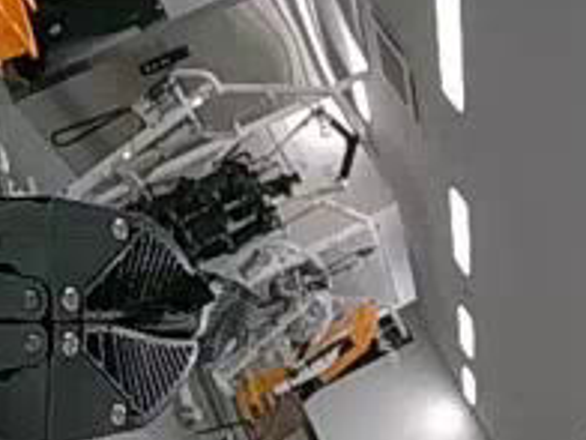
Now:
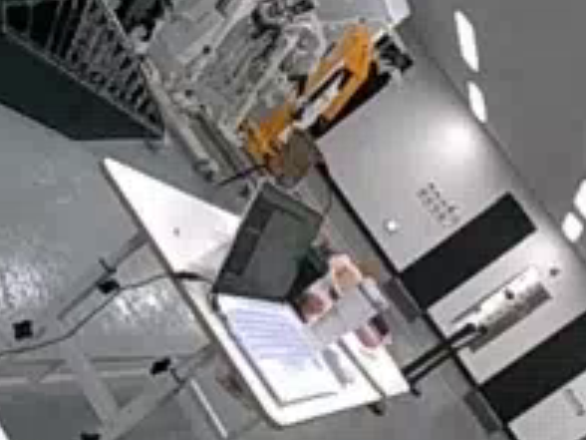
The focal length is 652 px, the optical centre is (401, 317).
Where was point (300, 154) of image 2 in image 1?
[287, 416]
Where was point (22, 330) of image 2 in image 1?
out of view
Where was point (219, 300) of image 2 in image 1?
out of view
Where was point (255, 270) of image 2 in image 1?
out of view
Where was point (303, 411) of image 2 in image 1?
out of view
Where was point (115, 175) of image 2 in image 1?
out of view
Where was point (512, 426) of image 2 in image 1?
out of view
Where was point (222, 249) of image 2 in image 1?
out of view
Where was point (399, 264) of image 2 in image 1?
out of view
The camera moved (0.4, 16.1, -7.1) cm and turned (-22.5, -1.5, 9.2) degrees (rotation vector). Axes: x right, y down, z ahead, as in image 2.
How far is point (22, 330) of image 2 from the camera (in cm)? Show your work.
Match in image 1: out of view, so can't triangulate
Estimated depth ≈ 127.8 cm
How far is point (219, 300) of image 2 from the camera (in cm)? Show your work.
Match in image 1: out of view, so can't triangulate
Estimated depth ≈ 118.4 cm
